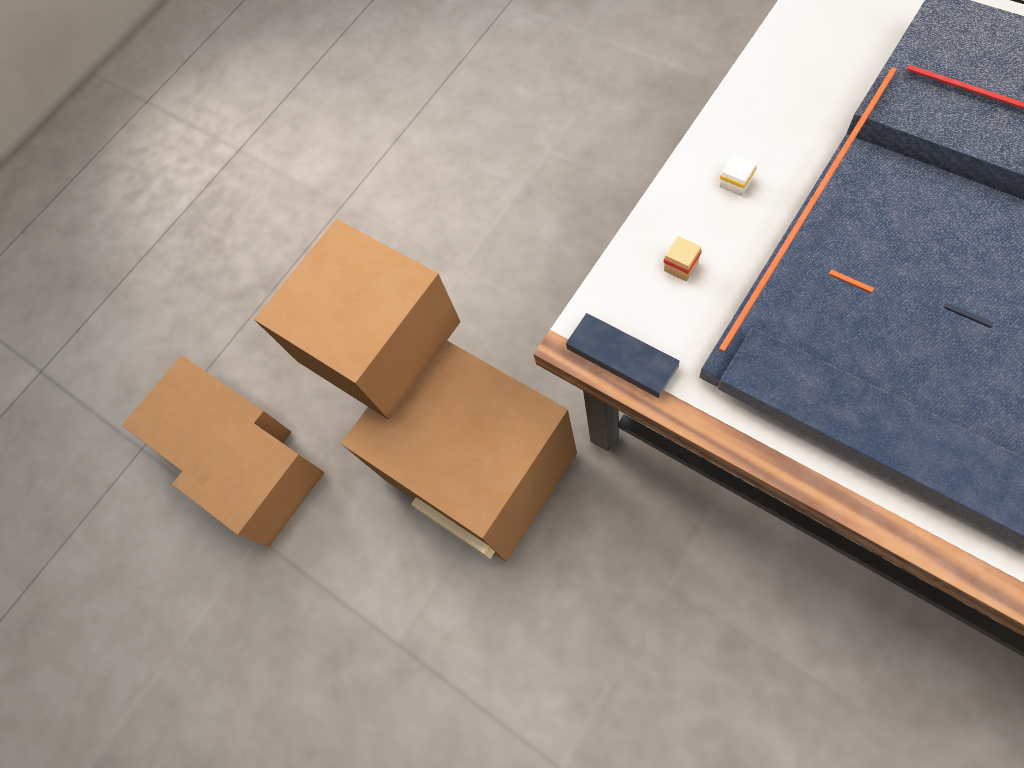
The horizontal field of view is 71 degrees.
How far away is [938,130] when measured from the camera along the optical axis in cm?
159.4

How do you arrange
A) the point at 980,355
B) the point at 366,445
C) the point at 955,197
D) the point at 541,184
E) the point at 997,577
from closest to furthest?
the point at 997,577 < the point at 980,355 < the point at 955,197 < the point at 366,445 < the point at 541,184

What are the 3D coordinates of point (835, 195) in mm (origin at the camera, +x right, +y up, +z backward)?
(738, 430, -1643)

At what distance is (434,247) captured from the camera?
2.755 meters

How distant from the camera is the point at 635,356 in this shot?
159.0cm

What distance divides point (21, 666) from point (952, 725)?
111.42 inches

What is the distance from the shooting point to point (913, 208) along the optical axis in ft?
5.259

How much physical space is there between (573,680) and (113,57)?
11.336ft

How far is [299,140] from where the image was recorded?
3.060 m

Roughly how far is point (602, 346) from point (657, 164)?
141.2cm

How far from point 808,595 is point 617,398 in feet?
3.294

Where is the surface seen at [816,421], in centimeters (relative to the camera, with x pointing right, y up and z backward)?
(59.9, -7.4, -141.5)

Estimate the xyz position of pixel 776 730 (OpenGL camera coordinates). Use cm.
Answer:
(73.1, -95.7, -198.8)

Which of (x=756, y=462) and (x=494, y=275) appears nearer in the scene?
(x=756, y=462)

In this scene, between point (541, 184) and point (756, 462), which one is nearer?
point (756, 462)

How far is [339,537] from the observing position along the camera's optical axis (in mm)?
2377

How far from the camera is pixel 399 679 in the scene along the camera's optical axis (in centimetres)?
218.2

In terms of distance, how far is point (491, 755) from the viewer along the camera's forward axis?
81.40 inches

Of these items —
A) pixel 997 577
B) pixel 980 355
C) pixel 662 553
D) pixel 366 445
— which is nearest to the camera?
pixel 997 577

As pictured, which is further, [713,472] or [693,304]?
[713,472]

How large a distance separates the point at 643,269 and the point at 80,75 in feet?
10.172

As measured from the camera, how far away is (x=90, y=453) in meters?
2.633

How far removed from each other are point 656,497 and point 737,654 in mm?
505
